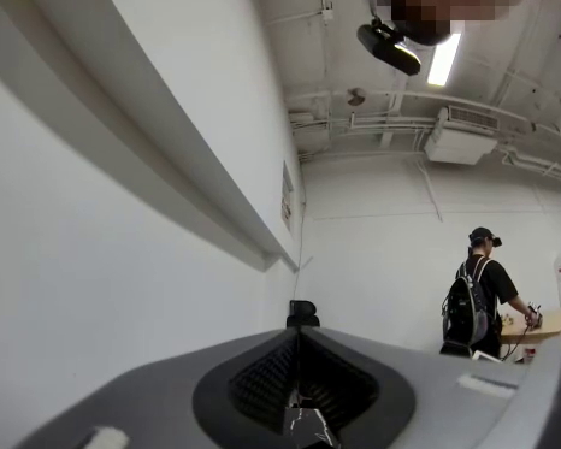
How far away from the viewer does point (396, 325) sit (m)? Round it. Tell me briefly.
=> The estimated depth of point (396, 325) from the camera is 1.42 meters.
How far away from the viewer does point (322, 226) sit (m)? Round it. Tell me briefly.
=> The estimated depth of point (322, 226) from the camera is 2.03 meters.
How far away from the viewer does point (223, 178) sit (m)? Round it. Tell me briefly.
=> The estimated depth of point (223, 178) from the camera is 0.57 meters.
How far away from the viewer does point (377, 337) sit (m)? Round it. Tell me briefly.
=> The estimated depth of point (377, 337) from the camera is 1.43 meters.
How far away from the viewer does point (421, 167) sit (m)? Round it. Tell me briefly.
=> The estimated depth of point (421, 167) from the camera is 2.00 meters.
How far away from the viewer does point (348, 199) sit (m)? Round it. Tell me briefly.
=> The estimated depth of point (348, 199) from the camera is 2.10 meters.
